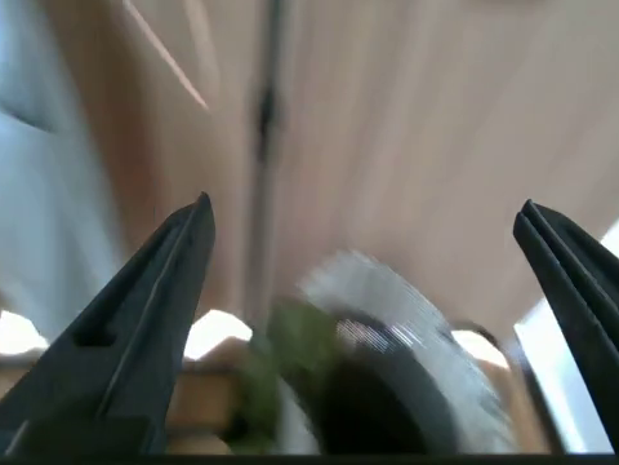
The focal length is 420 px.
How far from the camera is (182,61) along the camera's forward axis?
0.617 meters

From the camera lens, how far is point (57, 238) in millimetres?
446

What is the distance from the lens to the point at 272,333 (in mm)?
590

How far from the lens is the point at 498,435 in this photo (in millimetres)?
608

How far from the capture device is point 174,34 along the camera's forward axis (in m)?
0.587

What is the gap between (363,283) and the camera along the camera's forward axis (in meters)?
0.841

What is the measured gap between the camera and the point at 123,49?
58.9cm

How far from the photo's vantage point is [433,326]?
75.3cm

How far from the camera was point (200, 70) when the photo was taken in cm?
63.1
